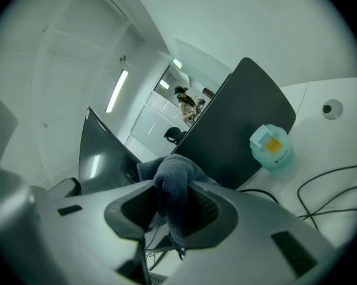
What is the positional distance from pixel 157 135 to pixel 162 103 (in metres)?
0.981

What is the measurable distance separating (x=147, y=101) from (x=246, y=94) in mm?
2823

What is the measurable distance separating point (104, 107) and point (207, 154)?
383.5 centimetres

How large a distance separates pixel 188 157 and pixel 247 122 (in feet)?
0.580

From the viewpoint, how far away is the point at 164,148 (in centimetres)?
291.7

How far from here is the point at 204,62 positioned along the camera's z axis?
1.503 m

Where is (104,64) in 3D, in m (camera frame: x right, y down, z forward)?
(-1.791, -1.881, 1.385)

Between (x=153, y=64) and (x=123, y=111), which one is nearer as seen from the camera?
(x=153, y=64)

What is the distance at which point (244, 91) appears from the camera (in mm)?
177

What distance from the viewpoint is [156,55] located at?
202.6 cm

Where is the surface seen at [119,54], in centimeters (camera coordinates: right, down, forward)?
(-160.3, -244.3, 163.8)

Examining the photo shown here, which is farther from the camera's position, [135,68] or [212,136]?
[135,68]

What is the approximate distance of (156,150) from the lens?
299.2cm

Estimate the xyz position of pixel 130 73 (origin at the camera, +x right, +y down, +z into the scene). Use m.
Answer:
(-1.523, -2.201, 2.286)

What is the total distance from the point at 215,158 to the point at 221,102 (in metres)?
0.144

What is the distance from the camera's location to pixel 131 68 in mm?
2218

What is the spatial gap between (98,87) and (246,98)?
10.758 feet

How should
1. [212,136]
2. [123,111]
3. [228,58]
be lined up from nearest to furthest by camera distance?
1. [212,136]
2. [228,58]
3. [123,111]

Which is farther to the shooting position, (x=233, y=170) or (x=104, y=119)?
(x=104, y=119)

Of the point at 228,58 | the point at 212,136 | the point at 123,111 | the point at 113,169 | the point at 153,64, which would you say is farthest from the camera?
the point at 123,111

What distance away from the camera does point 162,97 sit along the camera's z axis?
2.424 metres

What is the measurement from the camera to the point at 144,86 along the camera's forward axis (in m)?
2.390

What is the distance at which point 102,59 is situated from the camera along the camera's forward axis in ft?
4.266
